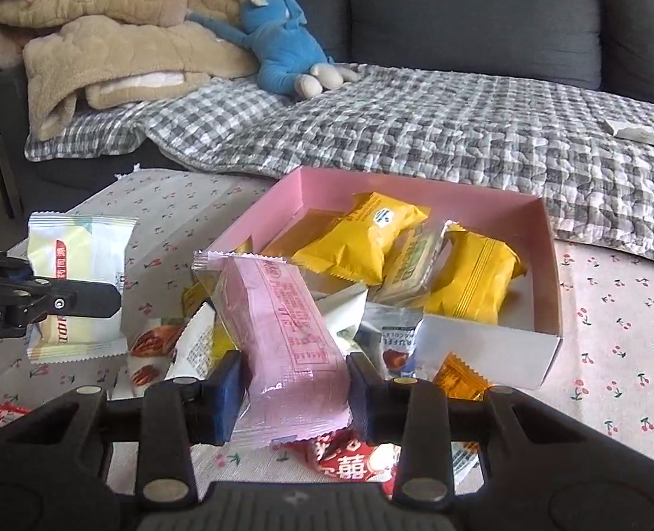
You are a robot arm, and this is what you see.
### camera to the pink box seen at (547, 236) distance pls
[A] 175mm [B] 324mm [C] 94mm
B

### I wonder if the pink snack bar seen at (283, 325) is further away from the camera than the red wrapped snack seen at (347, 462).
[A] Yes [B] No
B

### Seen from the camera, which is farther off, point (387, 79) or point (371, 188)?
[A] point (387, 79) [B] point (371, 188)
A

### How far from the pink box seen at (547, 236) is point (349, 145)?
[A] 123mm [B] 261mm
B

